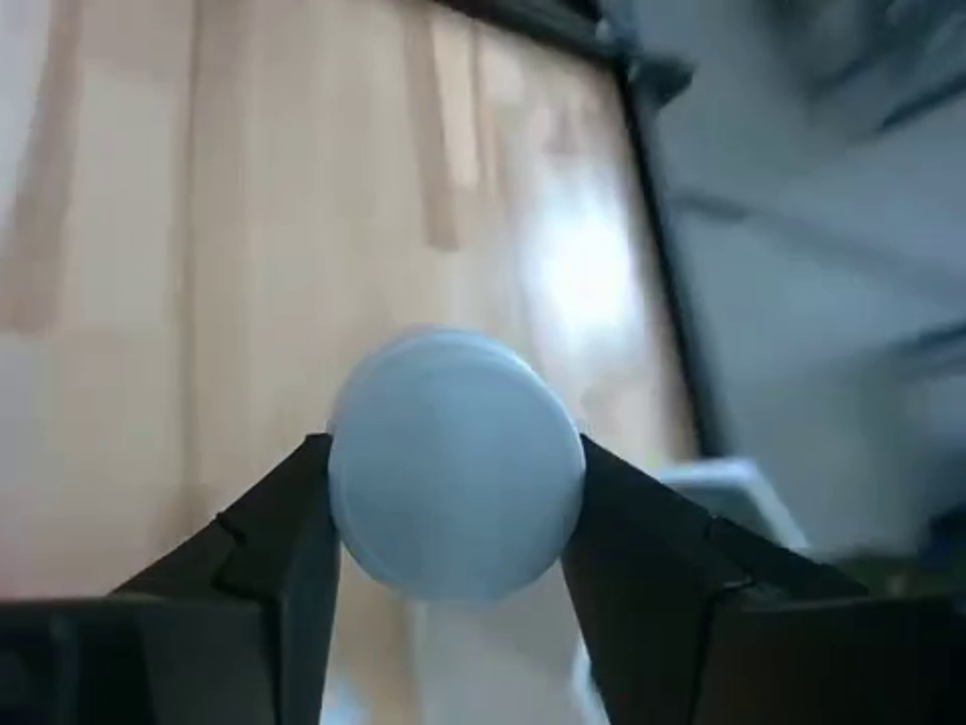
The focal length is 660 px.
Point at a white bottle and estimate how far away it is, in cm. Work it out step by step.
Position in the image: (455, 464)
Endpoints: (329, 464), (584, 464)
Size in pixels = 584 - 329 = 255 px
True size ≈ 3.5 cm
Depth = focal length * true size / size in pixels = 660 * 3.5 / 255 = 9.1 cm
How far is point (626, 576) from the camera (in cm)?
7.6
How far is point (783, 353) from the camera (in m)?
2.201
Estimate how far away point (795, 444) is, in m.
2.073
